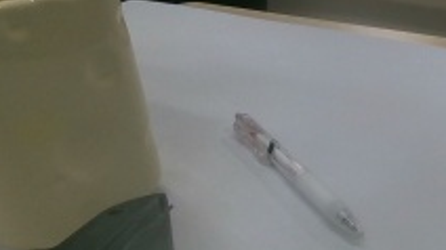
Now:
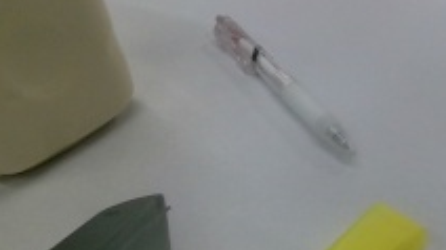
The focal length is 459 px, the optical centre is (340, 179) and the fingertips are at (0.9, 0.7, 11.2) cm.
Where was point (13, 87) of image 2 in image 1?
[62, 170]
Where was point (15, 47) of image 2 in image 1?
[68, 135]
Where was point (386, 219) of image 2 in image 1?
out of view
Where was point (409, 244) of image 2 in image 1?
out of view
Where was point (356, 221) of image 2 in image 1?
out of view
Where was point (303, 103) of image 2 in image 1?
[315, 190]
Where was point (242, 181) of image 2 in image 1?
out of view
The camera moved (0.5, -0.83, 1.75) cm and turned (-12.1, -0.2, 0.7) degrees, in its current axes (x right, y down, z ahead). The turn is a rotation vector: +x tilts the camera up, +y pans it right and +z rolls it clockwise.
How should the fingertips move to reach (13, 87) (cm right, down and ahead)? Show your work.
Match in image 1: (62, 170)
Lens distortion: small
Corrected for the turn = (62, 170) rotated by (12.1, 0.2, -0.7) degrees = (56, 75)
Parallax in x = 56 - 13 = 43 px
Pixels from centre = 56 - 340 = -284 px
Depth = (focal length * move right - pixels from centre * move ahead) / parallax = (459 * 0.5 - (-284) * 1.75) / 43 = (229.5 - (-497)) / 43 = 726.5 / 43 = 16.9 cm
Right of the camera ~ -12.2 cm
Down from the camera ~ -3.5 cm
Offset = (right, down, depth) - fingertips = (-12.2, -3.5, 16.9) - (0.9, 0.7, 11.2) = (-13.1, -4.2, 5.7) cm
Between the fingers? no
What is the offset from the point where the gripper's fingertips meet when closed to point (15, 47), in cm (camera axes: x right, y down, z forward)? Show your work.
Match in image 1: (68, 135)
Lens distortion: small
Corrected for the turn = (68, 135) rotated by (12.1, 0.2, -0.7) degrees = (57, 37)
Parallax in x = 57 - 15 = 42 px
Pixels from centre = 57 - 340 = -283 px
Depth = (focal length * move right - pixels from centre * move ahead) / parallax = (459 * 0.5 - (-283) * 1.75) / 42 = (229.5 - (-495.25)) / 42 = 724.75 / 42 = 17.3 cm
Right of the camera ~ -12.4 cm
Down from the camera ~ -5.1 cm
Offset = (right, down, depth) - fingertips = (-12.4, -5.1, 17.3) - (0.9, 0.7, 11.2) = (-13.3, -5.8, 6.1) cm
Between the fingers? no
